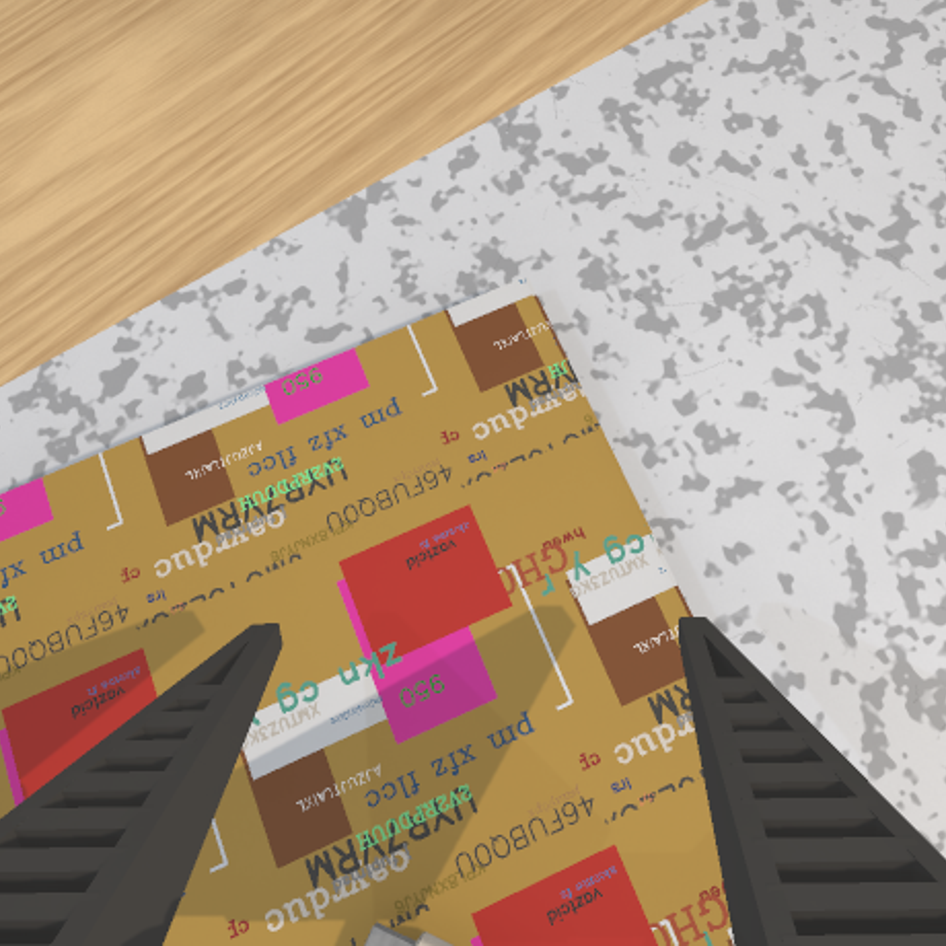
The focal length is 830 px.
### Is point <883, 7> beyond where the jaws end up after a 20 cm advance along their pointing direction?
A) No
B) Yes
A) No

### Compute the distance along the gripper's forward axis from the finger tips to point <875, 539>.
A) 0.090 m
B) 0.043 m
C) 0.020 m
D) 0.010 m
B) 0.043 m

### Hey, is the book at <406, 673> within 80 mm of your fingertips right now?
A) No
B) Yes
B) Yes

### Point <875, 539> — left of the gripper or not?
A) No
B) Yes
A) No

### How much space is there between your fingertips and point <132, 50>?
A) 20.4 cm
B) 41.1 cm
A) 20.4 cm

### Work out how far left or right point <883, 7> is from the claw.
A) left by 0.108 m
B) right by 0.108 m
B) right by 0.108 m

